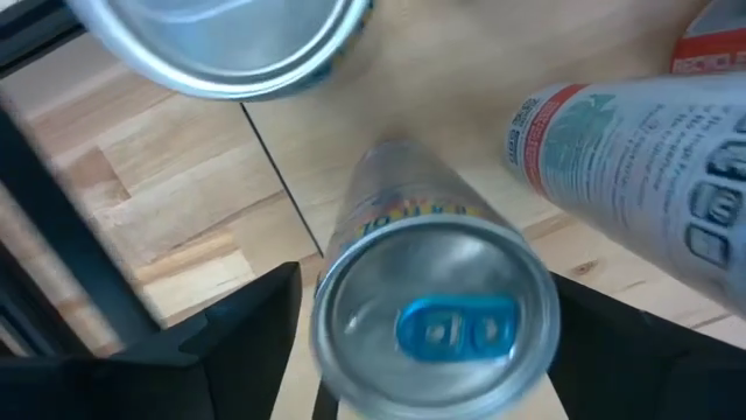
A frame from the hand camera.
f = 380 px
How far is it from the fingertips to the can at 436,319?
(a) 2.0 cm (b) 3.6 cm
(b)

